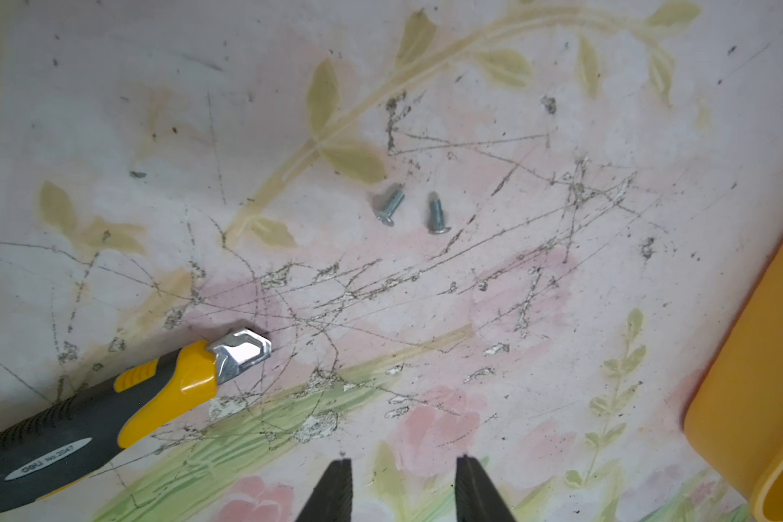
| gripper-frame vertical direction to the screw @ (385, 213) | up |
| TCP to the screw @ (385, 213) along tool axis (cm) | 9.5 |
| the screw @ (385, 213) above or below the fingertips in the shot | above |
